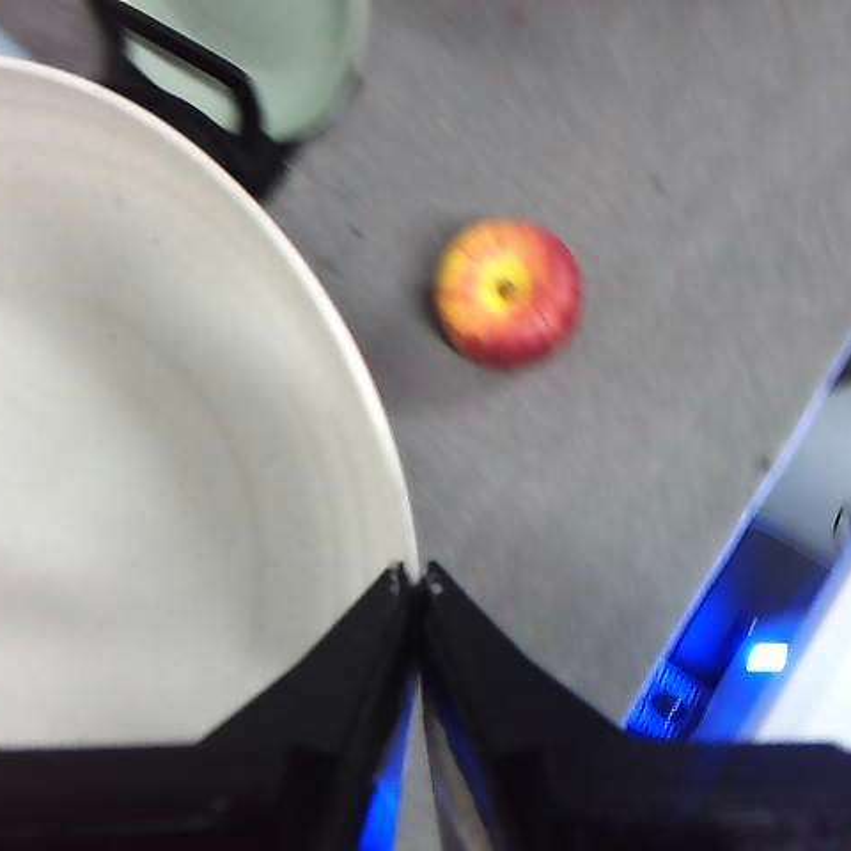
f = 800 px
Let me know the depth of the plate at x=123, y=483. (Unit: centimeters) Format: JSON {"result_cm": 18.2}
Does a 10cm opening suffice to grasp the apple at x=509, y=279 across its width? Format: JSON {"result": true}
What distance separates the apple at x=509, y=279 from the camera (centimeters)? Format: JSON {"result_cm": 41.3}
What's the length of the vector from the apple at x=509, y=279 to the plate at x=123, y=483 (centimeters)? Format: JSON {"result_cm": 27.3}
